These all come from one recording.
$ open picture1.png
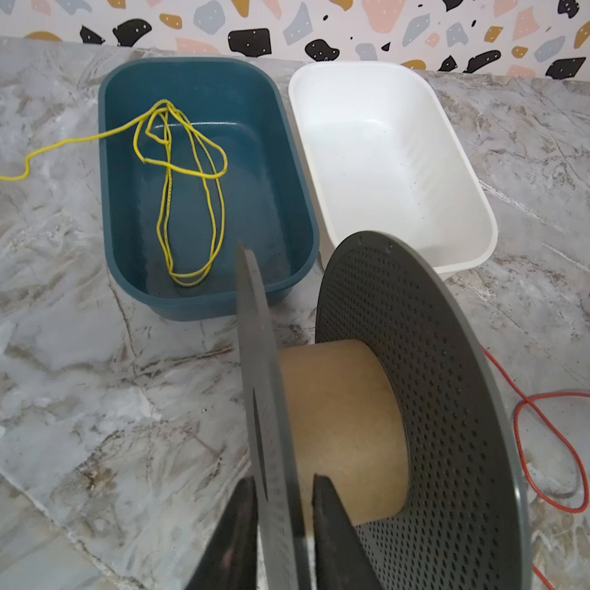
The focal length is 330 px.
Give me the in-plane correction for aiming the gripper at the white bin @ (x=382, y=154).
right: 12.2 centimetres; up: 6.7 centimetres
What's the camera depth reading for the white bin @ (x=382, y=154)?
40.1 centimetres
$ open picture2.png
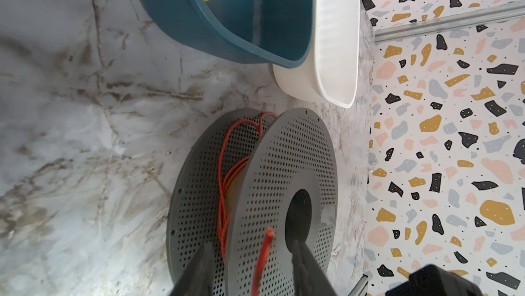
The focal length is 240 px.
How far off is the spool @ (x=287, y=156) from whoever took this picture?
20.2 centimetres
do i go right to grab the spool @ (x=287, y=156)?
yes
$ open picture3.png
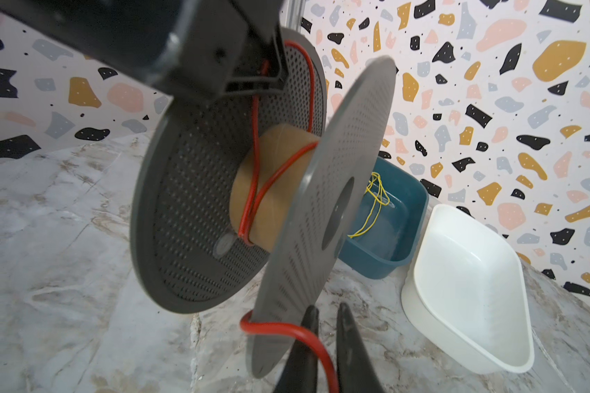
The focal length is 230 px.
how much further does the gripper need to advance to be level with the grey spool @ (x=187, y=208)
4.2 centimetres
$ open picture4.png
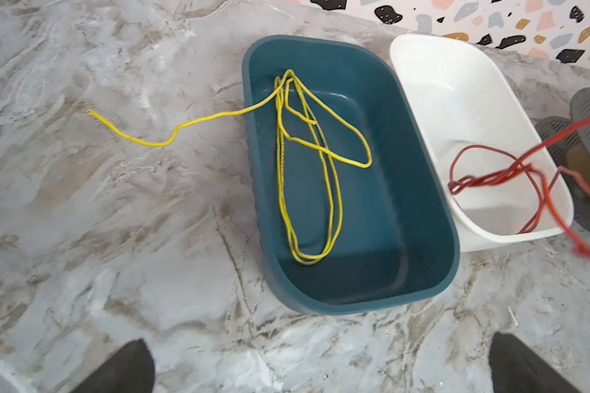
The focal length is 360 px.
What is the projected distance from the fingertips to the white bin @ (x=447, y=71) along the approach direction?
41.4 centimetres
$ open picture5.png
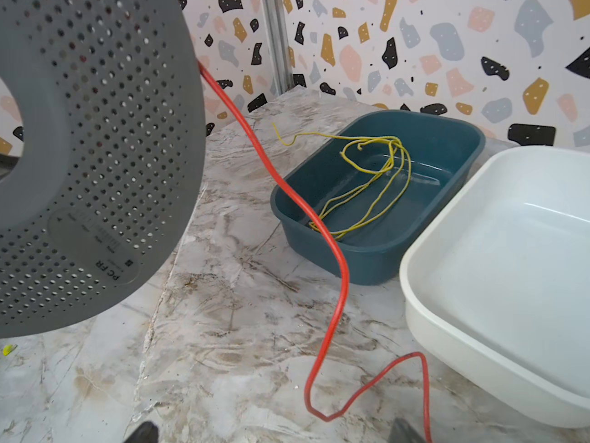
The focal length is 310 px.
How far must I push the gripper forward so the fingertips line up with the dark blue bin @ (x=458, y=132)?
33.4 centimetres
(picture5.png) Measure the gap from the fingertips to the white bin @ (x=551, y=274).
33.2 centimetres
